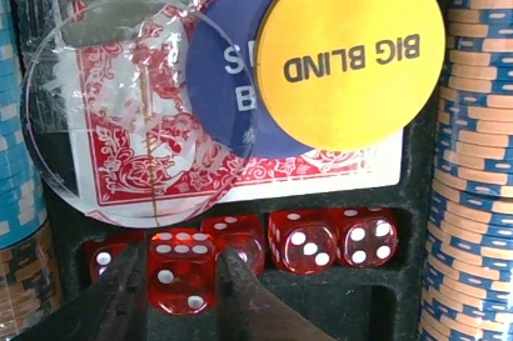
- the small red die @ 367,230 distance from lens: 16 centimeters
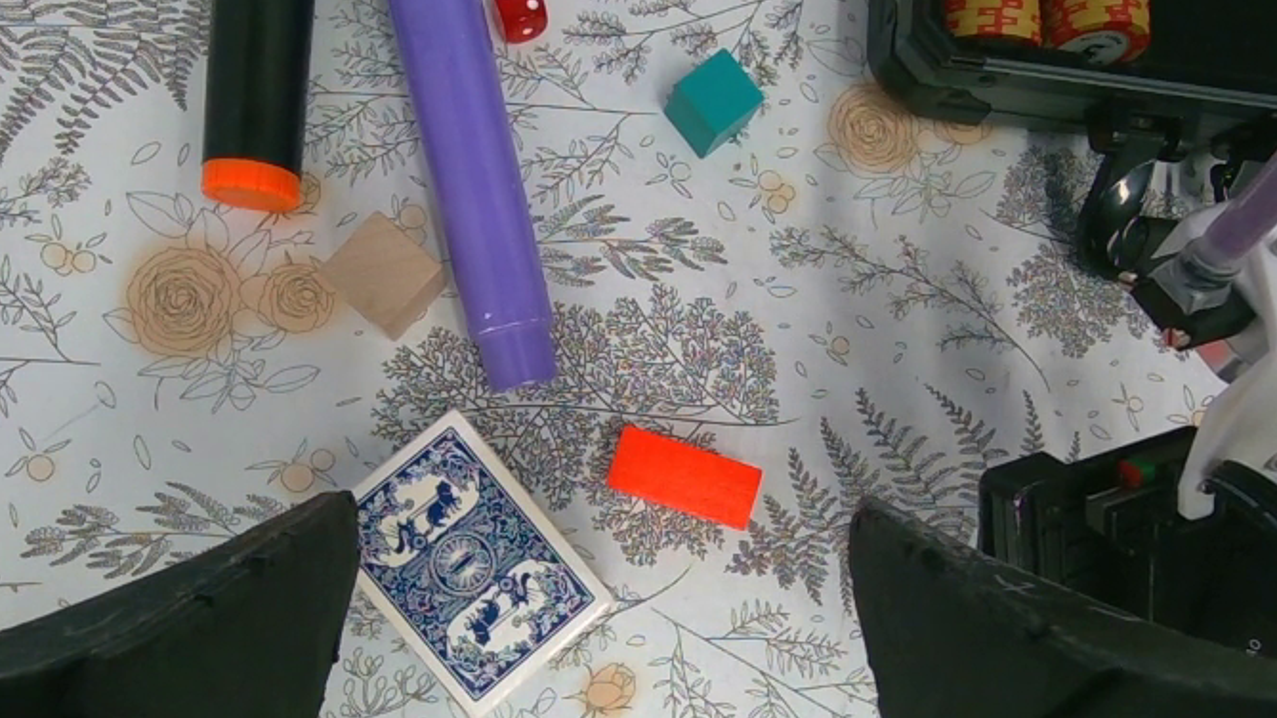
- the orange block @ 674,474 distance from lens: 30 centimeters
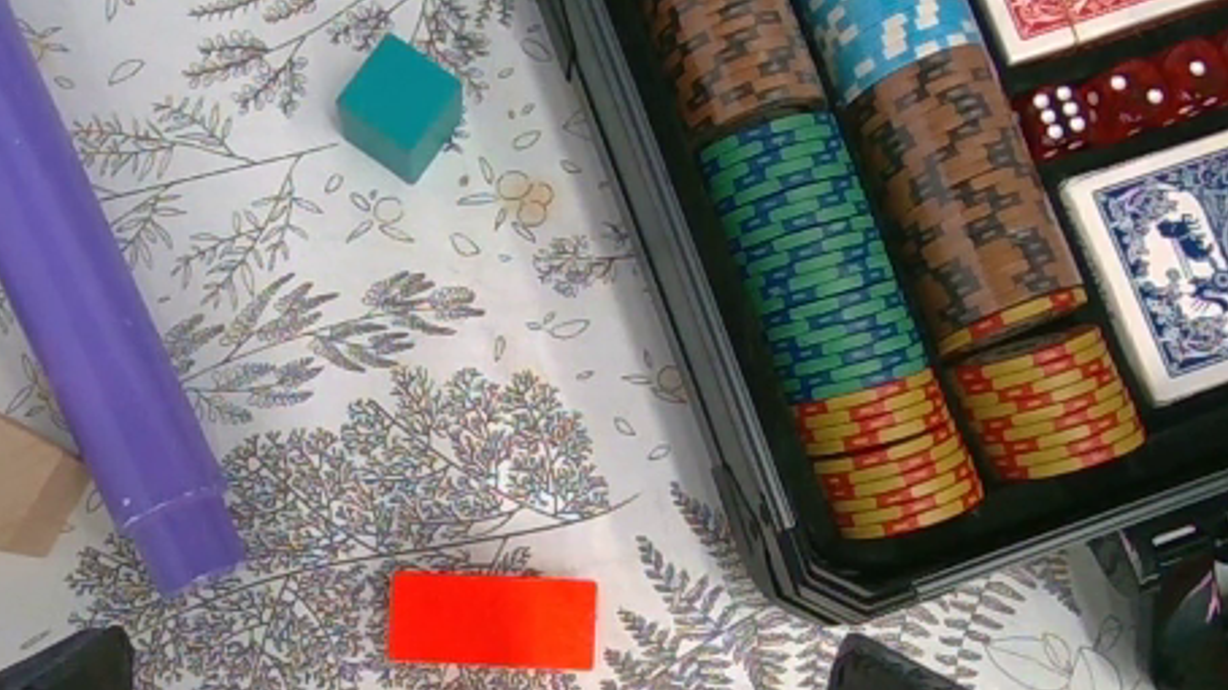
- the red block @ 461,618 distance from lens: 31 centimeters
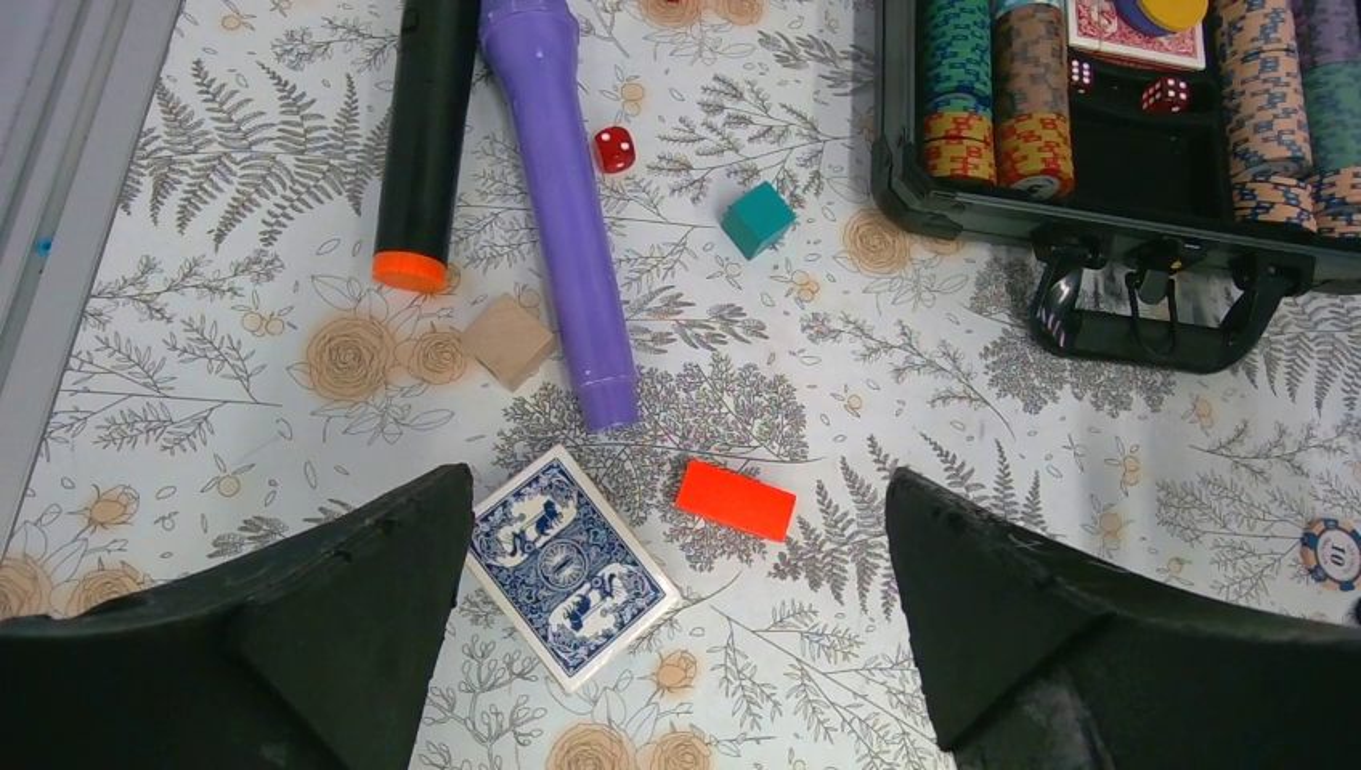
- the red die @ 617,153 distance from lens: 35 centimeters
